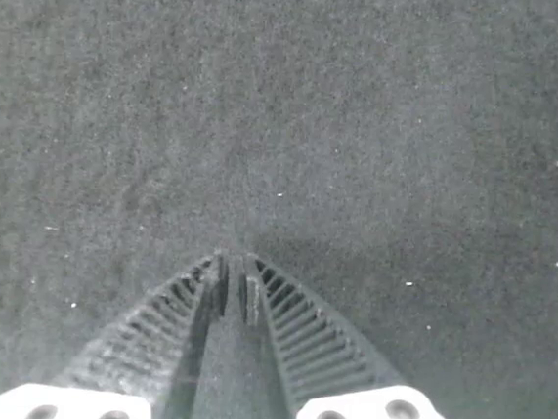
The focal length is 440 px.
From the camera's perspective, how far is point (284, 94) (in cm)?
14.5

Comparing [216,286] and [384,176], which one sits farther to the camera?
[384,176]

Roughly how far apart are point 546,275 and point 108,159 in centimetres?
14.6

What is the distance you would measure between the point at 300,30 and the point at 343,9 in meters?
0.016

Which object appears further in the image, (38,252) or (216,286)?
(38,252)

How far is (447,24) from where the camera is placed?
14.7cm

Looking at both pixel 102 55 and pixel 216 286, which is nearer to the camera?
pixel 216 286

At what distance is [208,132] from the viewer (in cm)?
14.4

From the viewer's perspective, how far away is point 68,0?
146 millimetres

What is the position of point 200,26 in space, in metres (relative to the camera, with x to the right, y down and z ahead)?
(-0.026, -0.061, 0.146)

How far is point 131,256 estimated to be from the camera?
5.57 inches

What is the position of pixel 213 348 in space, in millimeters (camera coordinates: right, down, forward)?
(-21, 44, 140)

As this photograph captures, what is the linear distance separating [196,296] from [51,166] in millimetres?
74

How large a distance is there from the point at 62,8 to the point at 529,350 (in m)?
0.189

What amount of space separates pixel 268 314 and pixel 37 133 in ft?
0.328

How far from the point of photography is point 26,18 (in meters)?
0.146

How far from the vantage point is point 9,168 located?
14.3cm

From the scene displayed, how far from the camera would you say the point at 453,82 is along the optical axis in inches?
5.73

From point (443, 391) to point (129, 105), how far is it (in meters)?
0.136

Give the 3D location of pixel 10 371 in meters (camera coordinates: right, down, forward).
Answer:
(-0.085, 0.051, 0.138)

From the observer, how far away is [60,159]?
0.143 m
